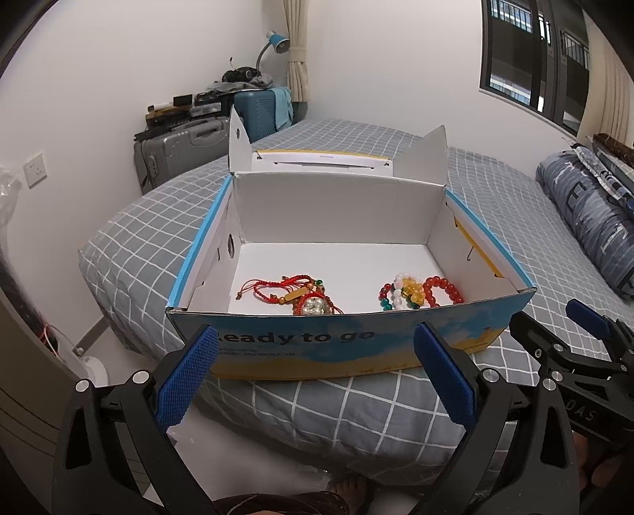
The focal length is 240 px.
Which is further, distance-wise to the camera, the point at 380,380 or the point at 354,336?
the point at 380,380

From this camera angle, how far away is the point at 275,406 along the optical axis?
221mm

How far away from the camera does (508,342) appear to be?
0.812 feet

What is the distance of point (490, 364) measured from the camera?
225 millimetres

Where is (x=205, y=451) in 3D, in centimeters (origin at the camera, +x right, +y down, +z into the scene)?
(-31.4, 54.6, 48.4)

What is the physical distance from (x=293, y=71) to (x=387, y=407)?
4.721ft

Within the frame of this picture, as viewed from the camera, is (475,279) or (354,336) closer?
(354,336)

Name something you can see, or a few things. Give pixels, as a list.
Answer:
- desk lamp [274,44]
- rolled blue quilt [587,222]

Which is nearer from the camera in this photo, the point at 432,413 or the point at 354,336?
the point at 354,336

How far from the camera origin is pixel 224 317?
0.469ft

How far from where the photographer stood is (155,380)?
0.208ft

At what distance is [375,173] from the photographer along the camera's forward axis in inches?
21.99

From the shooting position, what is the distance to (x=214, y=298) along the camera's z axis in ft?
0.772

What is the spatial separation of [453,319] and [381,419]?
12.2 centimetres

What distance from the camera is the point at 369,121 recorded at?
118.1cm

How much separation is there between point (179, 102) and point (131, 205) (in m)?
0.584

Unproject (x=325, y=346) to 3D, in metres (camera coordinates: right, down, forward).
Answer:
(0.008, 0.065, 0.177)

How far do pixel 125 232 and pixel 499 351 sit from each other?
26.39 inches
